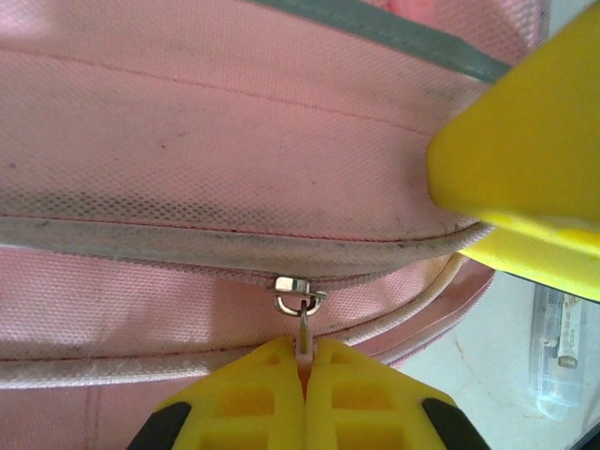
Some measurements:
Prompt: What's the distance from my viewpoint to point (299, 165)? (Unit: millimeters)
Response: The depth is 87mm.

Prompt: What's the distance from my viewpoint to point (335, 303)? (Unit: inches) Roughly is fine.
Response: The depth is 4in.

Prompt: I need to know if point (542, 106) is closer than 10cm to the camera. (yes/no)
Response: yes

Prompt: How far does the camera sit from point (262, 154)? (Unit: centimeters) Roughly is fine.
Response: Roughly 9cm from the viewpoint.

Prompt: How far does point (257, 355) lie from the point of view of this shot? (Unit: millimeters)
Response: Close to 82mm.

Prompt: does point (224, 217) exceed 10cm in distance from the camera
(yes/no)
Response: no

